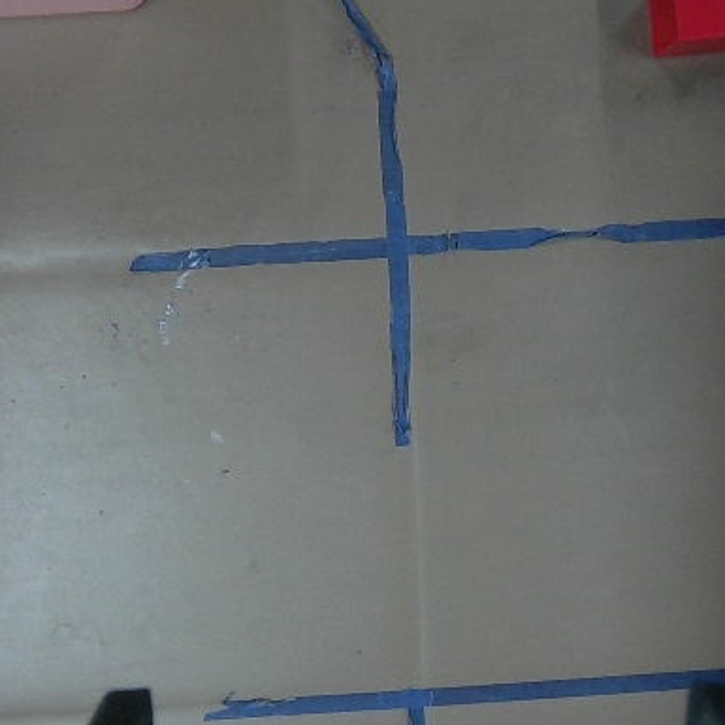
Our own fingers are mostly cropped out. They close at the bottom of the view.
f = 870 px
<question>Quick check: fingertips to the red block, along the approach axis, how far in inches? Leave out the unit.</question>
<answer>10.2</answer>
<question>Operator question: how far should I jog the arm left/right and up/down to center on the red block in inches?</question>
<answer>right: 5.8; up: 8.1</answer>
